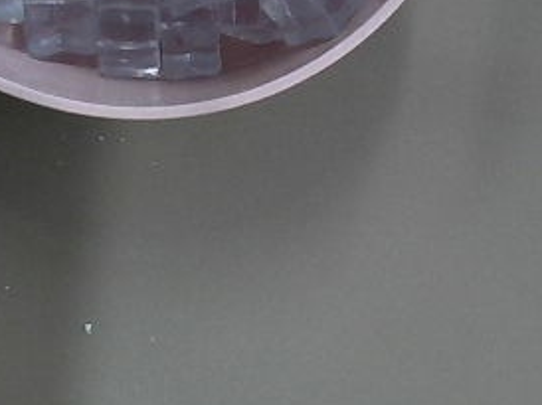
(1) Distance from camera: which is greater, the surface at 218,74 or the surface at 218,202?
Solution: the surface at 218,202
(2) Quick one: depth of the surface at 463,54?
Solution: about 359 millimeters
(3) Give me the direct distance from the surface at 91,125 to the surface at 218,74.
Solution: about 71 millimeters
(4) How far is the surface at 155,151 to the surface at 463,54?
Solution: about 126 millimeters
